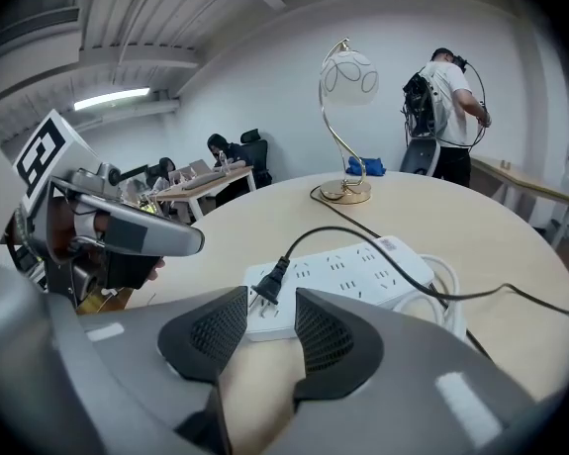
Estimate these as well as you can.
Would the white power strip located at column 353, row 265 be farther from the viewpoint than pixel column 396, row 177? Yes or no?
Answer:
No
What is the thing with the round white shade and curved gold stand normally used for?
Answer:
It's a lamp, normally used to light up a desk or table.
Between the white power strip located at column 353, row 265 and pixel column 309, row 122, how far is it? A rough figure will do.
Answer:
The direct distance between pixel column 309, row 122 and the white power strip located at column 353, row 265 works out to 173 centimetres.
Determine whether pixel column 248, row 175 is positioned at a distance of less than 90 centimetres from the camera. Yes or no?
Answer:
No
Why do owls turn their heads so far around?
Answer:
Owls can't move their eyes much in their sockets, so they turn their heads to look around.
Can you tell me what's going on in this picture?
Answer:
Gripper jaws are positioned by a black plug over a white power strip on a round table, with a gold lamp nearby and two people in the room behind.
